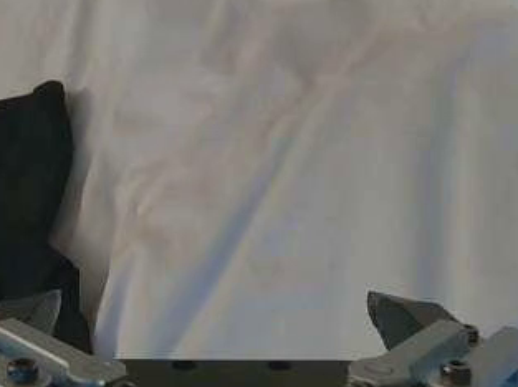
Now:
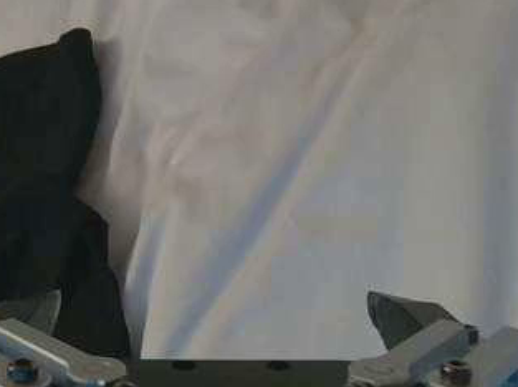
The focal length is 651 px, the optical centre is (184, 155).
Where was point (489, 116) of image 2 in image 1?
[421, 169]
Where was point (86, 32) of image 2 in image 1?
[59, 84]
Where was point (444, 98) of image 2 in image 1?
[383, 152]
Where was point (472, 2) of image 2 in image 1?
[408, 63]
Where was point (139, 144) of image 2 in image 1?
[109, 192]
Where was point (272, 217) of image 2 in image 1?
[230, 262]
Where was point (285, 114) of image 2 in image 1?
[242, 166]
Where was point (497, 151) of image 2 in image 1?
[428, 201]
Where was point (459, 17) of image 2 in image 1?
[396, 77]
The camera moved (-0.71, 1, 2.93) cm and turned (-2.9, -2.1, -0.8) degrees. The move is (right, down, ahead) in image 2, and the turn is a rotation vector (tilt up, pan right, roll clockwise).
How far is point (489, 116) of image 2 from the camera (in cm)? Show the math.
Same point in image 1: (421, 169)
Lens distortion: small
Corrected for the turn = (421, 169) rotated by (2.9, 2.1, 0.8) degrees = (448, 140)
Disparity in x = 448 - 489 = -41 px
Pixels from centre = 448 - 184 = 264 px
Depth = (focal length * move right - pixels from centre * move ahead) / disparity = (651 * (-0.71) - 264 * 2.93) / (-41) = (-462.21 - 773.52) / (-41) = -1235.73 / (-41) = 30.1 cm
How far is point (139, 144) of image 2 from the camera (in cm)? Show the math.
Same point in image 1: (109, 192)
Lens distortion: small
Corrected for the turn = (109, 192) rotated by (2.9, 2.1, 0.8) degrees = (133, 158)
Disparity in y = 158 - 144 = 14 px
Pixels from centre = 158 - 155 = 3 px
Depth = (focal length * move down - pixels from centre * move ahead) / disparity = (651 * 1 - 3 * 2.93) / 14 = (651 - 8.79) / 14 = 642.21 / 14 = 45.9 cm
